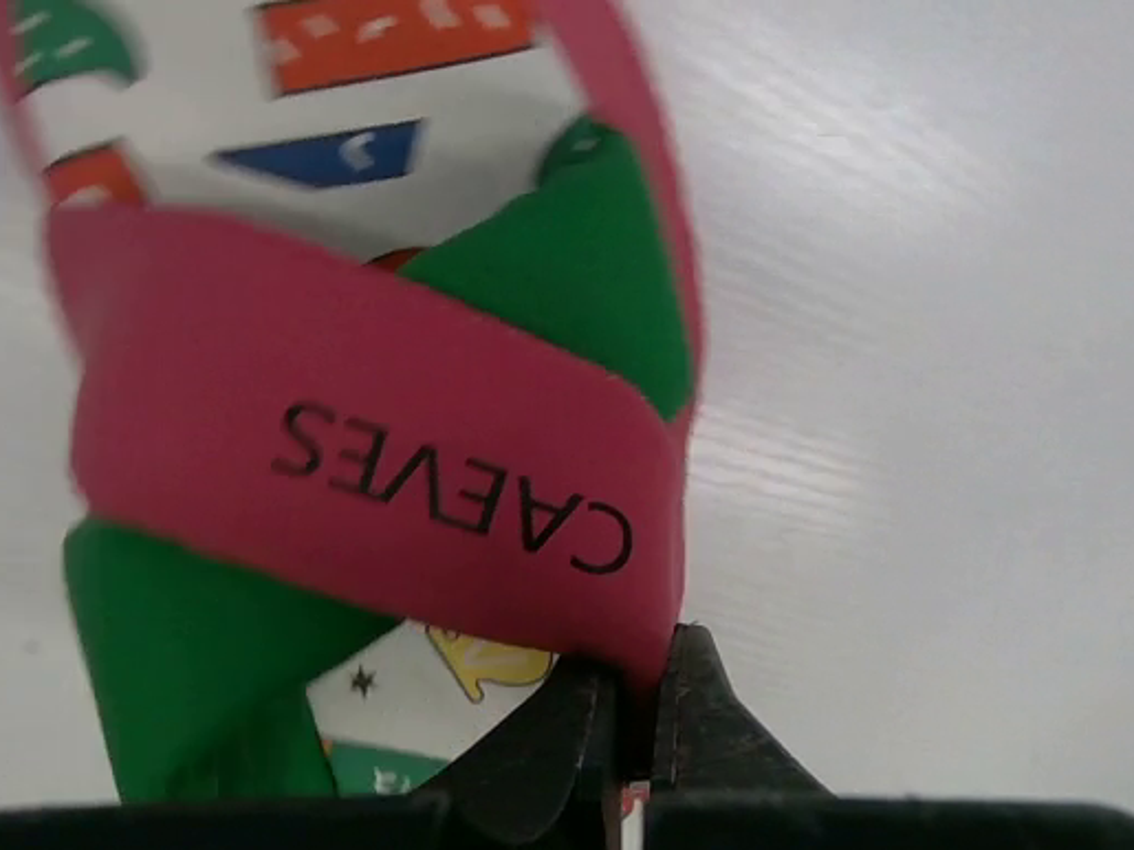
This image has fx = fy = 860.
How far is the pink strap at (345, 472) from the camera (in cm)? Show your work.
Physical size: about 4.8 cm
Endpoints: (307, 587), (408, 284)
Size in pixels = sqrt((408 - 307)^2 + (587 - 284)^2) = 319 px
Depth = focal length * physical size / size in pixels = 860 * 4.8 / 319 = 12.9 cm
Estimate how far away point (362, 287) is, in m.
0.130
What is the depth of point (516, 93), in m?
0.152
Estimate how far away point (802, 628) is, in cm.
26.5
